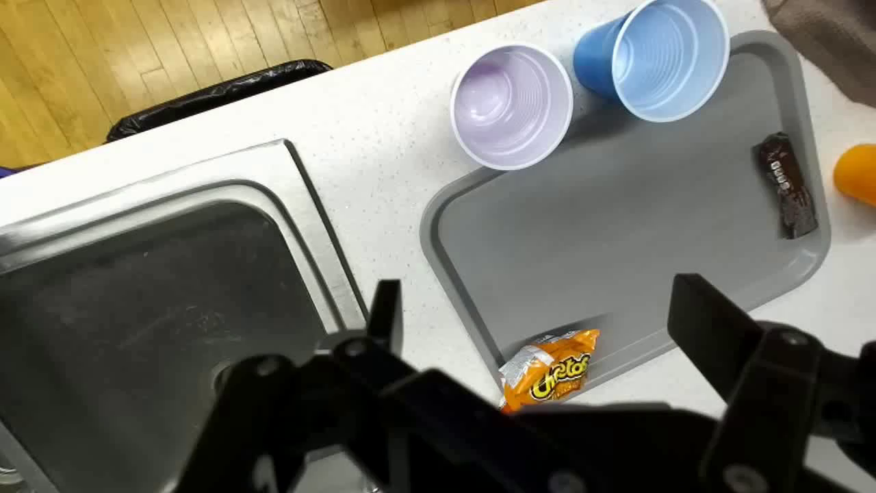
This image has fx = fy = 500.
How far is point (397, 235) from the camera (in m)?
0.514
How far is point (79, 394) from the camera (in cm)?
64.9
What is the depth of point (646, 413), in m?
0.098
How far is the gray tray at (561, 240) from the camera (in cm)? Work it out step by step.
True span ≈ 41.3 cm
Edge pixels: (461, 319), (812, 137)
Apparent span = √((812 - 461)² + (319 - 137)²) = 395 px
Distance = focal length · true span / apparent span = 500 · 41.3 / 395 = 52.3 cm
